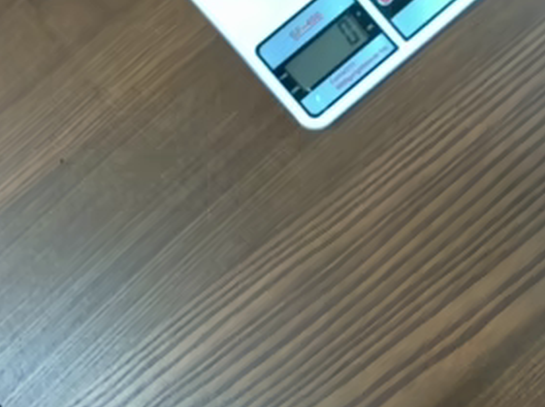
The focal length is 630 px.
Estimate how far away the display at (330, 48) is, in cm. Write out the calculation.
True span ≈ 5.1 cm
Endpoints: (295, 79), (360, 23)
Span in pixels = √((360 − 295)² + (79 − 23)²) = 86 px
Depth = focal length × true span / span in pixels = 630 × 5.1 / 86 = 37.4 cm
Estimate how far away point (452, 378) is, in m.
0.368
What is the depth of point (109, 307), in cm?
37.7
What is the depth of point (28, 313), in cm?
37.8
